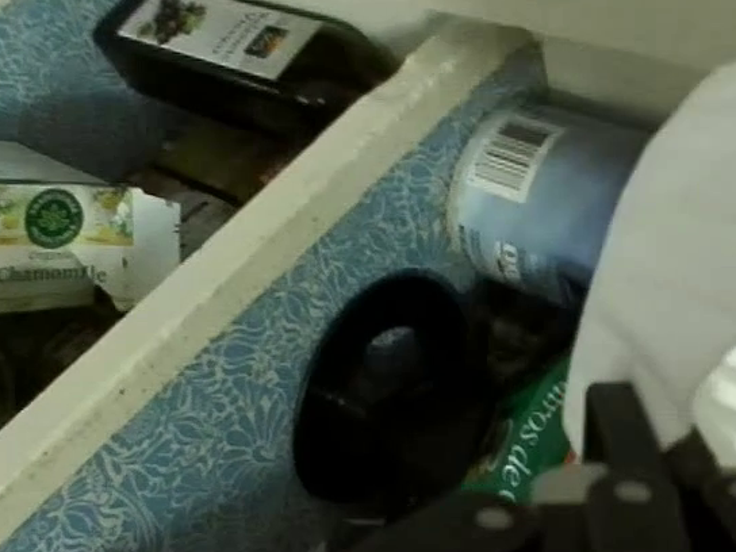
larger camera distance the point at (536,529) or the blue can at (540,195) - the blue can at (540,195)
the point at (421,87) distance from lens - 41.1 cm
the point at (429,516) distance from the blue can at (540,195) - 30.4 cm
